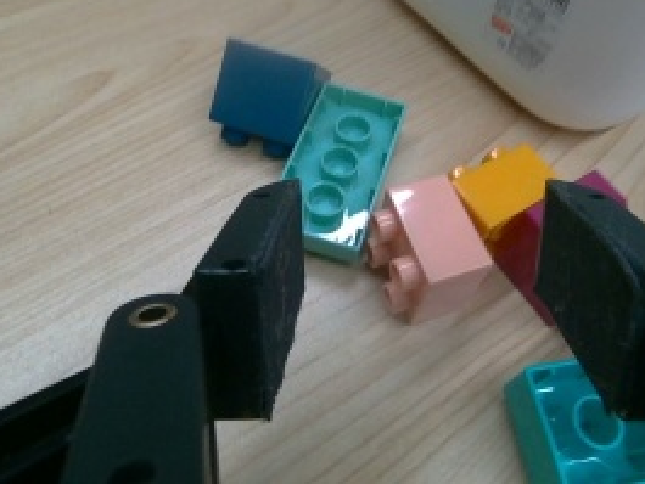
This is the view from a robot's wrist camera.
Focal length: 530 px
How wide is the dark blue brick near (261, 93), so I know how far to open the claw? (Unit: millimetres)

Close to 31 mm.

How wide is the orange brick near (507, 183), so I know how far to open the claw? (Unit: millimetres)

Close to 20 mm.

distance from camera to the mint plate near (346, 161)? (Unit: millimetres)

About 185 mm.

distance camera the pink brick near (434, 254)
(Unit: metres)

Approximately 0.14 m.

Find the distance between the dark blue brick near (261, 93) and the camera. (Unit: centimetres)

Roughly 18 cm from the viewpoint.

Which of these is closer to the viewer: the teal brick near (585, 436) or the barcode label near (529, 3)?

I'd say the teal brick.

